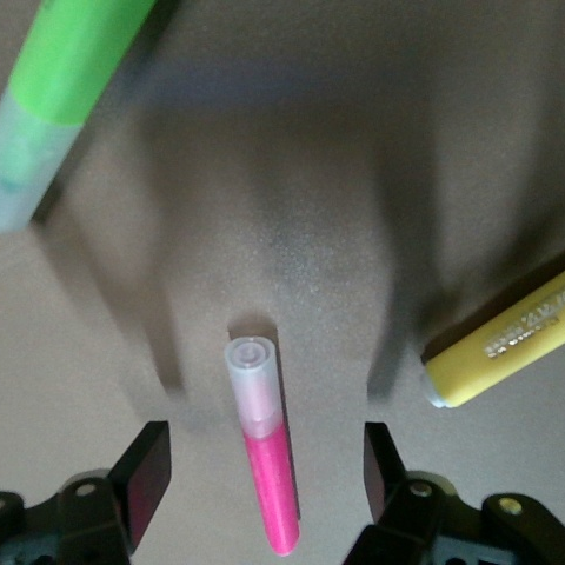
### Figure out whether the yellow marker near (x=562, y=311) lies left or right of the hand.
My answer: right.

